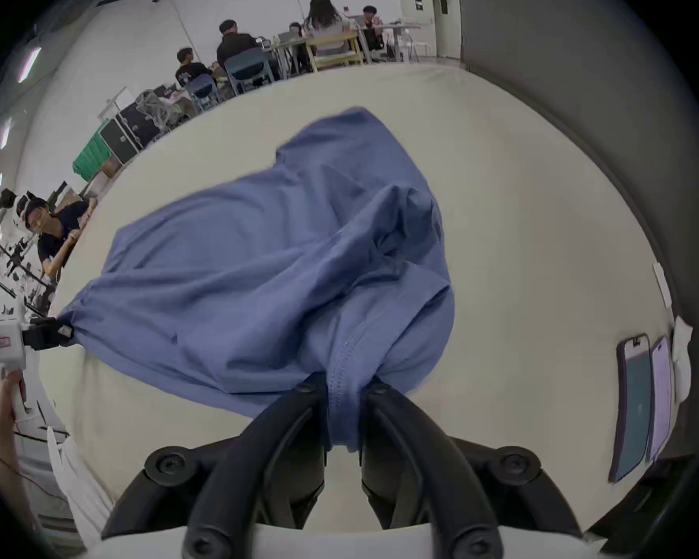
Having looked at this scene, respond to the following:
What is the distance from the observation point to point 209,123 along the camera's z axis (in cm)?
62.6

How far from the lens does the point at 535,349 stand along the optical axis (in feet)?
0.55

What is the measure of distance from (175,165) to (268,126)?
0.31 m

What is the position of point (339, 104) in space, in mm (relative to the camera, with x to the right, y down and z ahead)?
(-18, -409, 424)

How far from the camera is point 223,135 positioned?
47.9cm

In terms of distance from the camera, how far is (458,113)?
1.127 feet

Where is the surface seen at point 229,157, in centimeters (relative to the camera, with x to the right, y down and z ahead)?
(-24.6, -25.6, 38.0)

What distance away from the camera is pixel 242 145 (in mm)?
397

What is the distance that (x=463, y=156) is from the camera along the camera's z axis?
271 millimetres

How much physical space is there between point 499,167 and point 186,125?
1410 mm

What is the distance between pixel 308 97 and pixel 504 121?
516 mm

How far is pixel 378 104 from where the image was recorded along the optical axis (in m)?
0.40

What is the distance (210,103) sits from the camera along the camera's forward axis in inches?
92.02

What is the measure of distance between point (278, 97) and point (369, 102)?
0.41 metres

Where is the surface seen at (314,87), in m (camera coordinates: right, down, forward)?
(-0.111, -0.645, 0.570)

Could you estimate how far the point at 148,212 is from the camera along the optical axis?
1.061 ft

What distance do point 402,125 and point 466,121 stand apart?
0.445ft
